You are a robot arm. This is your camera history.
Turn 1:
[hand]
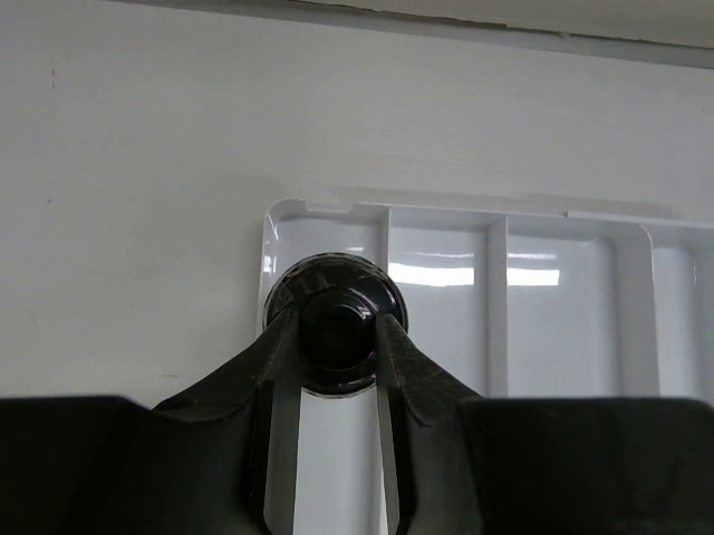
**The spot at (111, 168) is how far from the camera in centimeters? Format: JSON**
{"value_cm": 30.4}

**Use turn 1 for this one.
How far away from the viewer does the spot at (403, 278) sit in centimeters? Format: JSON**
{"value_cm": 31.0}

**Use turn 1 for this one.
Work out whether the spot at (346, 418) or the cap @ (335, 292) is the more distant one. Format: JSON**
{"value": "spot at (346, 418)"}

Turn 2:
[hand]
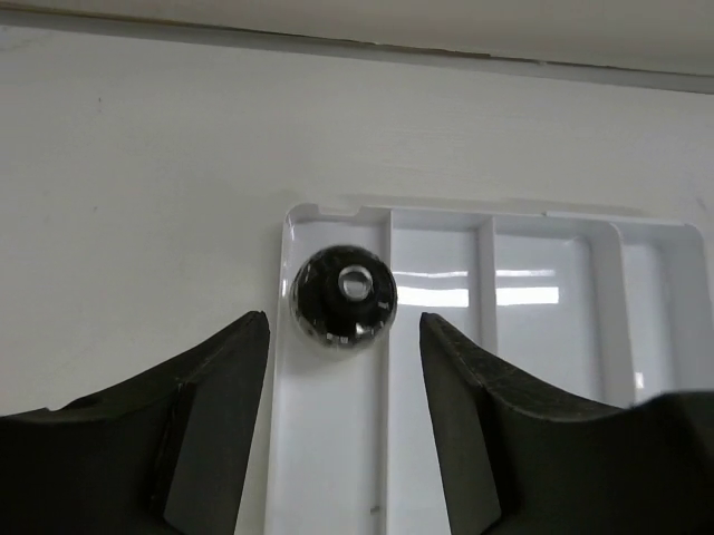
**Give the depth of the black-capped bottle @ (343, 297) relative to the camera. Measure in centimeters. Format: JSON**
{"value_cm": 22.2}

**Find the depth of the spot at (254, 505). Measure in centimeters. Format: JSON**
{"value_cm": 30.9}

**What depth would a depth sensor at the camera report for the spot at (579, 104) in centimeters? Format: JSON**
{"value_cm": 40.6}

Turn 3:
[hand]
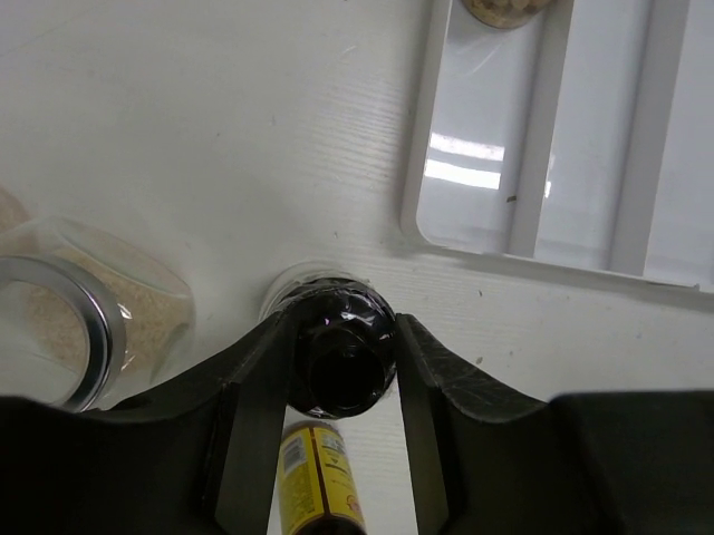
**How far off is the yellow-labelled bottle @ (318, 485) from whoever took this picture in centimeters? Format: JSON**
{"value_cm": 21.0}

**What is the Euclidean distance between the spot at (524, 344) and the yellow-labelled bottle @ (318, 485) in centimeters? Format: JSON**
{"value_cm": 17.4}

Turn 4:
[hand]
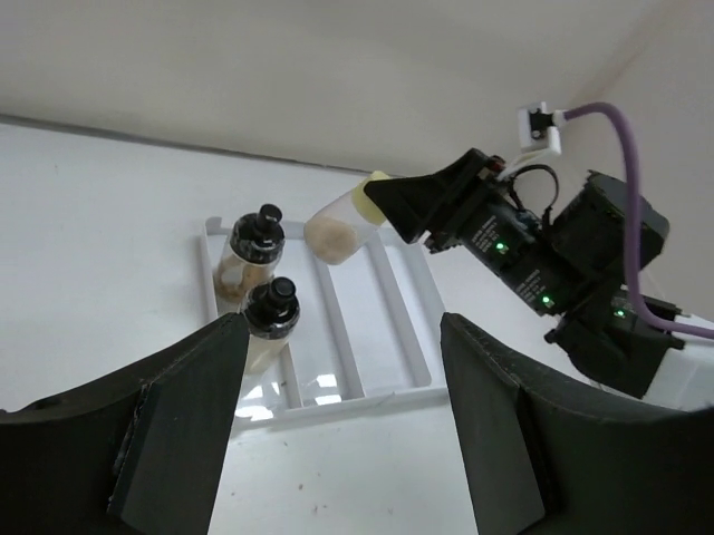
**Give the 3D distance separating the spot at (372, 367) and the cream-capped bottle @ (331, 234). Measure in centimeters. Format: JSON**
{"value_cm": 20.9}

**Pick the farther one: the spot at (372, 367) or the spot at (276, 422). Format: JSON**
{"value": "spot at (372, 367)"}

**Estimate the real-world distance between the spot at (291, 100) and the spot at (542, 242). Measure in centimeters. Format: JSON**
{"value_cm": 46.3}

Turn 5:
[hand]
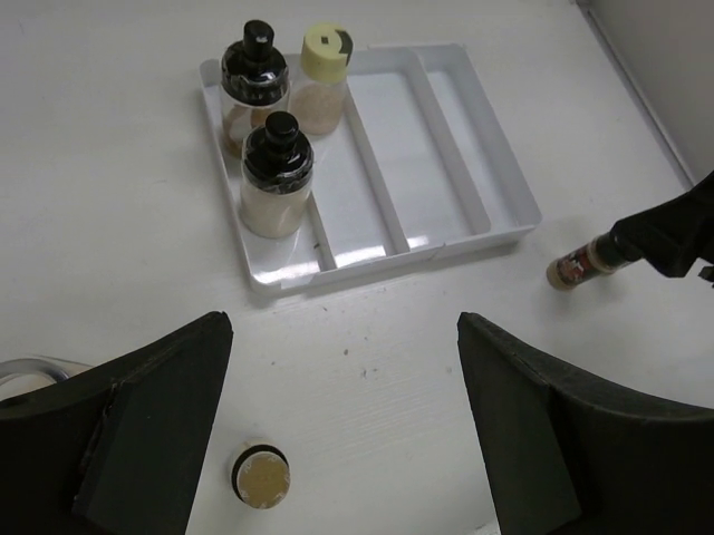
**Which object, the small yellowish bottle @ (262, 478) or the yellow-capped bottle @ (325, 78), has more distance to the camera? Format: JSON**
{"value": "yellow-capped bottle"}

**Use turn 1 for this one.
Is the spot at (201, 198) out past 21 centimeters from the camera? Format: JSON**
{"value": true}

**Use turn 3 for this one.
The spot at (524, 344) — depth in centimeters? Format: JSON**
{"value_cm": 30.5}

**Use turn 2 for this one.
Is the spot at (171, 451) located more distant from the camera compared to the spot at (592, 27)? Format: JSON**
{"value": false}

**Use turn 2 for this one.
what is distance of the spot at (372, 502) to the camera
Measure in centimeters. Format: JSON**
{"value_cm": 31.5}

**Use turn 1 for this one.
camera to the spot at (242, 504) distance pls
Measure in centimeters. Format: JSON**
{"value_cm": 6.8}

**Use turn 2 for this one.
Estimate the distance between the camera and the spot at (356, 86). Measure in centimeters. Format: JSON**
{"value_cm": 38.7}

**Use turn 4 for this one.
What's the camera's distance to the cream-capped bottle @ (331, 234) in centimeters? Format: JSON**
{"value_cm": 45.5}

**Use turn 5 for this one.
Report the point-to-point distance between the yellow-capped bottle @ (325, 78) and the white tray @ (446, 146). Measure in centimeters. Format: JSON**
{"value_cm": 17.6}

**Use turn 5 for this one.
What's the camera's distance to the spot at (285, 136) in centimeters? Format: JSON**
{"value_cm": 32.5}

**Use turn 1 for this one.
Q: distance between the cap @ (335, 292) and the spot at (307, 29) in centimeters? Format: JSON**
{"value_cm": 27.0}

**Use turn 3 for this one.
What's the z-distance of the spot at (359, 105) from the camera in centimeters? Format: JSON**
{"value_cm": 27.5}

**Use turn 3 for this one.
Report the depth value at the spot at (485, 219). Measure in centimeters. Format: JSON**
{"value_cm": 29.2}

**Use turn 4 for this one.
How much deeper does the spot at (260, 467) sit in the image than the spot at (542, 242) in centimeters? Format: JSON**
{"value_cm": 9.4}

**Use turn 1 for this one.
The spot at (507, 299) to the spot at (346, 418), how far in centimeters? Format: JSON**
{"value_cm": 14.0}

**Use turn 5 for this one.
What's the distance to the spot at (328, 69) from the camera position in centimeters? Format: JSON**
{"value_cm": 41.3}

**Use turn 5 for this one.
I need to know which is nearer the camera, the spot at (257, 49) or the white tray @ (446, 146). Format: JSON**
{"value": "spot at (257, 49)"}

